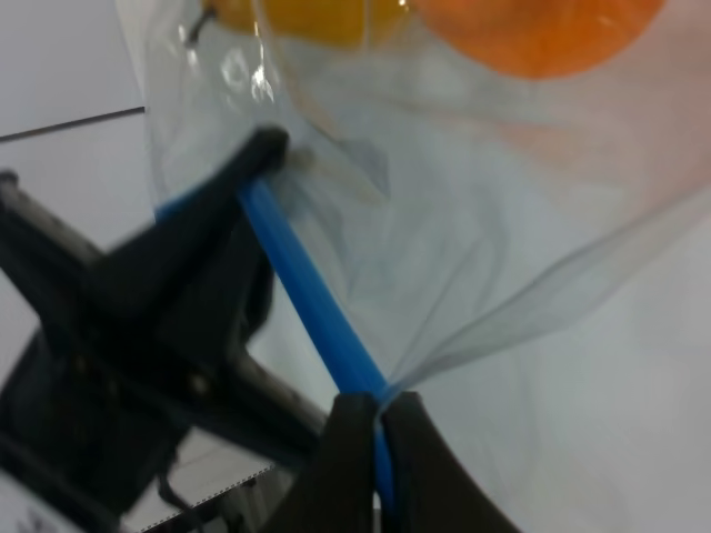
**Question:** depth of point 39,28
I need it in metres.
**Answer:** Looks like 0.624 metres.

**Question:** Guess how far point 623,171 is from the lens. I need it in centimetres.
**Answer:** 18.2 centimetres or so.

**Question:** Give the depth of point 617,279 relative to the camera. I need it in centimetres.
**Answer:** About 19.6 centimetres.

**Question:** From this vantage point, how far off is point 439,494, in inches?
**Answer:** 3.3 inches.

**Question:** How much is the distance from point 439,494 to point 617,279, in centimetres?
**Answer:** Just about 13.2 centimetres.

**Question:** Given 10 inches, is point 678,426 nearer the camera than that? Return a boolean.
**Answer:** true

